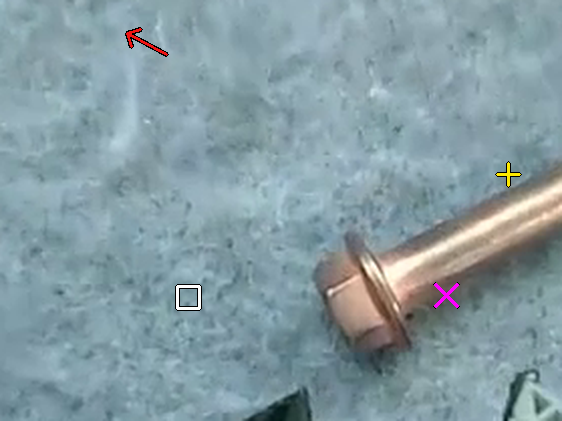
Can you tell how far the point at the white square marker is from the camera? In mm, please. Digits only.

149

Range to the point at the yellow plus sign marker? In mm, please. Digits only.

144

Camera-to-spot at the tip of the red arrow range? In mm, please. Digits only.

150

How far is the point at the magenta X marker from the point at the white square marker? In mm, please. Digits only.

42

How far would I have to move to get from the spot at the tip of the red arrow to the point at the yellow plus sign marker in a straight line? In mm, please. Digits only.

65

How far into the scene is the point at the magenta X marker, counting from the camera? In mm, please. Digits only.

144

